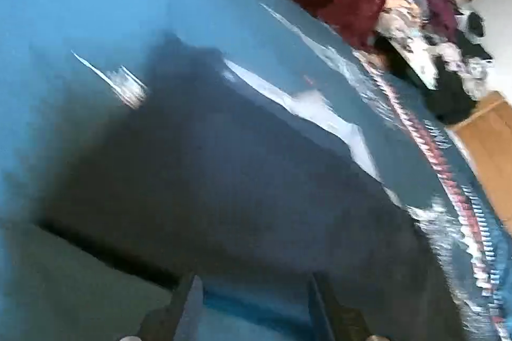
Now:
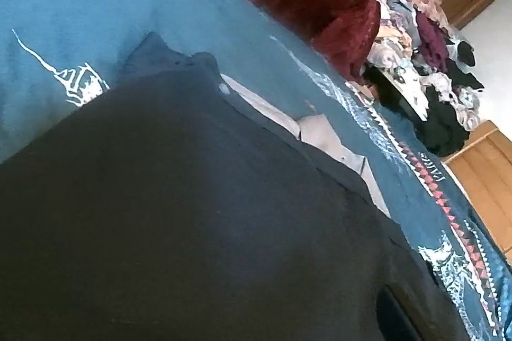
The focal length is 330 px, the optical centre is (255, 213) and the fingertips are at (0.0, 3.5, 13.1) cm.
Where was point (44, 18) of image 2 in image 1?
[75, 28]
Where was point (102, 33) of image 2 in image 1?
[127, 35]
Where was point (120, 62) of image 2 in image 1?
[148, 62]
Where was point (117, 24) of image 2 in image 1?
[139, 25]
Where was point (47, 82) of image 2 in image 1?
[94, 83]
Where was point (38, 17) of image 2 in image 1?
[70, 27]
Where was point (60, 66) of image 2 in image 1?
[102, 69]
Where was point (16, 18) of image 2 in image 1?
[52, 31]
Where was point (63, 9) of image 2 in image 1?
[90, 17]
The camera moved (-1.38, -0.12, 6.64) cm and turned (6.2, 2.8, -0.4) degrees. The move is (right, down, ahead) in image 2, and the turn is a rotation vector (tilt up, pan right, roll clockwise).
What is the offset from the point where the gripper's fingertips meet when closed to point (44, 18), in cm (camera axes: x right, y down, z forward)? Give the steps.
In image 1: (75, 28)
Lens distortion: too large to triangulate
Estimated depth ≈ 16.2 cm
Right of the camera ≈ -14.6 cm
Down from the camera ≈ -13.4 cm
From the fingertips = (right, down, depth) − fingertips = (-14.6, -13.4, 16.2) − (0.0, 3.5, 13.1) = (-14.6, -16.9, 3.1) cm
Is that point where the fingertips would close? no
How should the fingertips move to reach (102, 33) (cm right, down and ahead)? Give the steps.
In image 1: (127, 35)
Lens distortion: large, but it has little effect on this depth
Corrected for the turn = (127, 35) rotated by (-6.2, -2.8, 0.4) degrees = (116, 75)
Parallax in y = 75 − 33 = 42 px
Pixels from centre = 75 − 213 = -138 px
Depth = (focal length × move down − pixels from centre × move ahead) ÷ parallax = (330 × (-0.12) − (-138) × 6.64) ÷ 42 = (-39.6 − (-916.32)) ÷ 42 = 876.72 ÷ 42 = 20.9 cm
Right of the camera ≈ -12.0 cm
Down from the camera ≈ -14.1 cm
From the fingertips = (right, down, depth) − fingertips = (-12.0, -14.1, 20.9) − (0.0, 3.5, 13.1) = (-12.0, -17.6, 7.8) cm
Is that point where the fingertips would close? no
